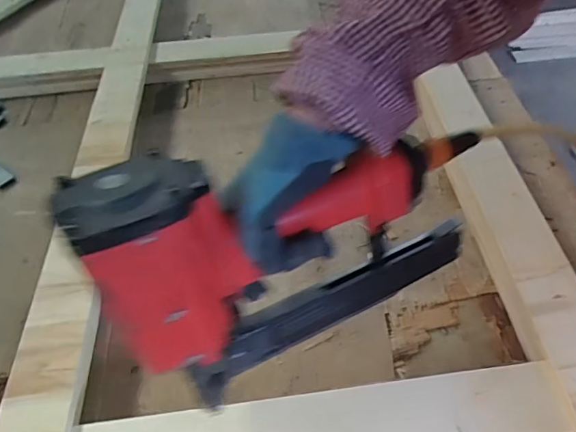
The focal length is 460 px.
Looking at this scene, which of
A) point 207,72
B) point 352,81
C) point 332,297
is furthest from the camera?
point 207,72

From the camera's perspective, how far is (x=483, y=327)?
54.6 centimetres

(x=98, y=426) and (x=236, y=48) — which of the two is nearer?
(x=98, y=426)

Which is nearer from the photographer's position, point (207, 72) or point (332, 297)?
point (332, 297)

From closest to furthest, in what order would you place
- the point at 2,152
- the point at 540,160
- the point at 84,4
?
the point at 540,160 < the point at 2,152 < the point at 84,4

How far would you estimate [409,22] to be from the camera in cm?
30.6

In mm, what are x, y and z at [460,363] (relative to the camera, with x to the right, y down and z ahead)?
(201, 173, 524)

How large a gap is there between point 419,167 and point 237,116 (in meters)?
0.525

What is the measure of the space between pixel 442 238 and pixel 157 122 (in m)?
0.577

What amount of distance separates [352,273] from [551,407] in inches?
9.11

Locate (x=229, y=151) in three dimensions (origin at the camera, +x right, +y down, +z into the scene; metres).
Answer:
(-0.095, -0.106, 0.759)

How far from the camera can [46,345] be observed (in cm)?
50.2

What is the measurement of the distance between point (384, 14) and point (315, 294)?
0.240 metres

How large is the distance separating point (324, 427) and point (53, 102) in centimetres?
75.8

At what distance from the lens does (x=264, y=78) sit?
887 millimetres

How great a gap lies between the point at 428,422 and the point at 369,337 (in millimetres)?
128

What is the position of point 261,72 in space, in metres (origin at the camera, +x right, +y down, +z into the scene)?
(-0.051, -0.276, 0.884)

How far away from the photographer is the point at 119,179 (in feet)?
0.935

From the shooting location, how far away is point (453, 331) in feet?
1.778

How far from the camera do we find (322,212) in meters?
0.357

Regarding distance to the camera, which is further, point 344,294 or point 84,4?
point 84,4

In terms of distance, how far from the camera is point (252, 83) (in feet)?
2.871

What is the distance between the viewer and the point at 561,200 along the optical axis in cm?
66.6
